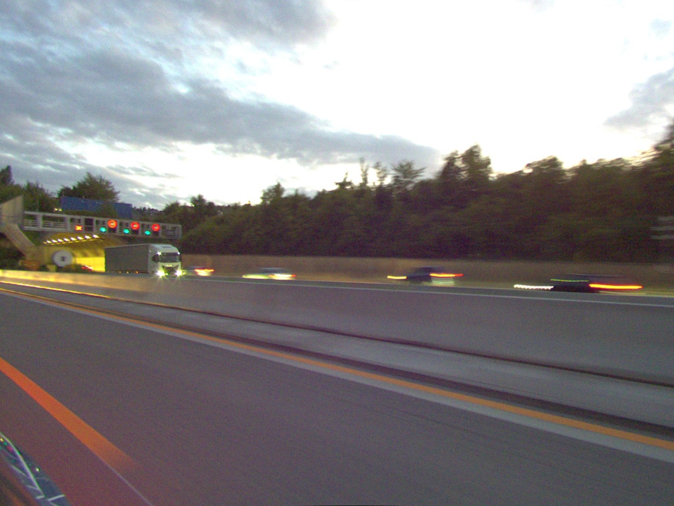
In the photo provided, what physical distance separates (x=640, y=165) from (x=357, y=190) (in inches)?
1254

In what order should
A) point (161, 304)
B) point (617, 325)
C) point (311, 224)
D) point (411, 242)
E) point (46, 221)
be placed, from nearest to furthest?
point (617, 325) → point (161, 304) → point (411, 242) → point (311, 224) → point (46, 221)

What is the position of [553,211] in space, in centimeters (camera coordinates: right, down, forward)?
(1933, -356, 3664)

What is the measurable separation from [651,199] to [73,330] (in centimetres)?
3948

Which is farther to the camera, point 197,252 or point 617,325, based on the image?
point 197,252

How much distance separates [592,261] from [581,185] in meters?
7.92

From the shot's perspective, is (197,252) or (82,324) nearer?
(82,324)

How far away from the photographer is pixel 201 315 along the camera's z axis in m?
10.7

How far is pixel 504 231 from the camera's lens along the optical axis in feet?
120

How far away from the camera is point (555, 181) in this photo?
3561 centimetres

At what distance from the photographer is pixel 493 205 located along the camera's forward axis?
37.4m

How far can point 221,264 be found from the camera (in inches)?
2542

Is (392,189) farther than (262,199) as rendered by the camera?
No

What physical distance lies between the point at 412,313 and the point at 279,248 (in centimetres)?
5357

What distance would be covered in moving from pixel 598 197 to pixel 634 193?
8.14 ft

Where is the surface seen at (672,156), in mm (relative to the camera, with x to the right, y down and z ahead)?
(27456, -7659, 33178)

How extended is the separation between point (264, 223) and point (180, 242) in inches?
775

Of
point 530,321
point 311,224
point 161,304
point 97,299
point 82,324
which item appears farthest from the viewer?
point 311,224

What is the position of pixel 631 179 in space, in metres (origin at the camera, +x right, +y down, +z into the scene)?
(23.55, -5.68, 32.56)

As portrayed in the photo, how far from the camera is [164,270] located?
47085 mm

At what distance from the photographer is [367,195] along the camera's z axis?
2000 inches

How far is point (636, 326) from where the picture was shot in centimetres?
462

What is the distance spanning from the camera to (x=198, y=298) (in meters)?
11.4
